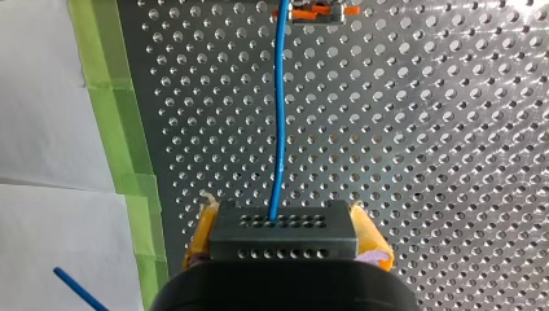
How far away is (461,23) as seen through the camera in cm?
31.5

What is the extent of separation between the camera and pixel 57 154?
43.6 cm

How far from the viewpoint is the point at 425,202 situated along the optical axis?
0.38 meters

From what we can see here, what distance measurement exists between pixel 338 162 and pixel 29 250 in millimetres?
428

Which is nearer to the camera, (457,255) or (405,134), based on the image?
(405,134)

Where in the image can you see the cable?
(279,117)

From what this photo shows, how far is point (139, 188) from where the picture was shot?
43.4 centimetres

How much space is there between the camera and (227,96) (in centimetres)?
37.2

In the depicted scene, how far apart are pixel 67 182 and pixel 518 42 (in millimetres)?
468

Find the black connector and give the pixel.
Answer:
(282, 232)

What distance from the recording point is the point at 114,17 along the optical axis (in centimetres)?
36.1

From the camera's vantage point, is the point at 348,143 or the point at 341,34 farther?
the point at 348,143

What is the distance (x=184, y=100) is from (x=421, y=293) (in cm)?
32.3

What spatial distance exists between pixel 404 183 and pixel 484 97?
0.10 metres

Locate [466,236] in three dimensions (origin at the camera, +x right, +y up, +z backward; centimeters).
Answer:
(18.9, -6.9, -38.8)

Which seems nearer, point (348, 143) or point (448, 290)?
point (348, 143)

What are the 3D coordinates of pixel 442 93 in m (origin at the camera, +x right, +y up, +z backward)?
(0.143, 0.063, -0.338)

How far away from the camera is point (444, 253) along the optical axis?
0.40 metres

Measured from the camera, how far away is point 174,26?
1.164ft
